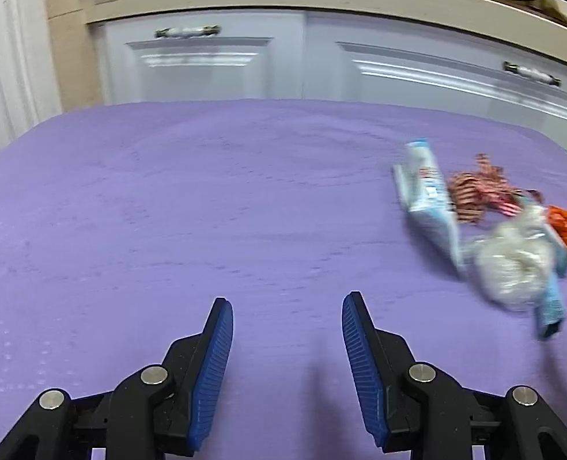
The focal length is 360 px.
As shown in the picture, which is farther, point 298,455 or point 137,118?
point 137,118

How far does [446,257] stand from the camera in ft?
0.72

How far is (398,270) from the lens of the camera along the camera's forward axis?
21.0 cm

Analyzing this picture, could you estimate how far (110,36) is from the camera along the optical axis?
0.55 meters

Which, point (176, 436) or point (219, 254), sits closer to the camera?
point (176, 436)

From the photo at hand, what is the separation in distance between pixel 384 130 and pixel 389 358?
328mm

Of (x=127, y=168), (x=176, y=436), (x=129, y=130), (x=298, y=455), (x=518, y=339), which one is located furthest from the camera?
(x=129, y=130)

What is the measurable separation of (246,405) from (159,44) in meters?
0.61

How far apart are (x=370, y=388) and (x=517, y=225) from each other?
169 millimetres

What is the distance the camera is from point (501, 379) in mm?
147

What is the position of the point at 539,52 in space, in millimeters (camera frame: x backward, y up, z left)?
(-420, 294, -430)

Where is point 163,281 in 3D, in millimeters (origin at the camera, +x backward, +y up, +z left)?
(-200, -31, 71)

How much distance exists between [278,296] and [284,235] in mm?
52

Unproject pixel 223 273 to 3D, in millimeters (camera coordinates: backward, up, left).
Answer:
(-206, -26, 36)

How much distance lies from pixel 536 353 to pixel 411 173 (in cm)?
16.8

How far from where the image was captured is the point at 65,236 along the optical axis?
0.747 feet

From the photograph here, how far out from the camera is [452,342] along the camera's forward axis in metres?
0.17

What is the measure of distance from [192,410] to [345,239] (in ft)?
0.58

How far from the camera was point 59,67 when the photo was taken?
493 mm

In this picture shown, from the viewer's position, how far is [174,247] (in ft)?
0.73

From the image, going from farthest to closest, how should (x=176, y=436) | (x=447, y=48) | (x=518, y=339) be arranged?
(x=447, y=48), (x=518, y=339), (x=176, y=436)

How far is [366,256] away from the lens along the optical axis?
0.720 feet

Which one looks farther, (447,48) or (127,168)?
(447,48)
